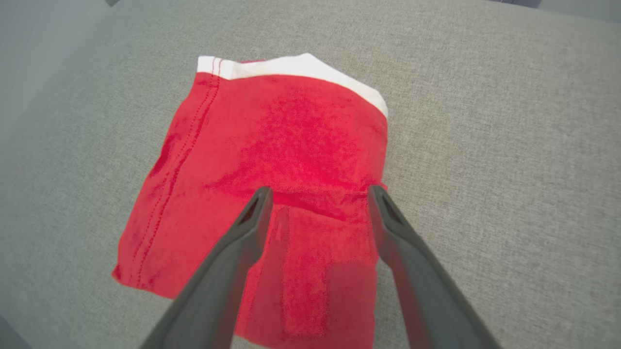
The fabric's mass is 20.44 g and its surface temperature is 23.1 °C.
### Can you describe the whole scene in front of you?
My two dark gripper fingers extend in from the bottom of the view, spread apart over a piece of red fabric. The fabric has a white band along its top edge and a visible seam down its left side. It lies on a grey textured surface that fills most of the rest of the view.

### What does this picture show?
A piece of red fabric with a white band along one edge lies on a grey textured surface, with two dark gripper fingers reaching in from the bottom.

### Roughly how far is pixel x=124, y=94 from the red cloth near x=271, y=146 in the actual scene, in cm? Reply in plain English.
The vector from pixel x=124, y=94 to the red cloth near x=271, y=146 has a length of 23 centimetres.

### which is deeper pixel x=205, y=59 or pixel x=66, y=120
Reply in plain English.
Of pixel x=205, y=59 and pixel x=66, y=120, the one with the larger depth is pixel x=66, y=120.

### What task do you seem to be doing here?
I seem to be handling a piece of fabric, perhaps to fold or pick it up.

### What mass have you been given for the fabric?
The fabric's mass is 20.44 g.

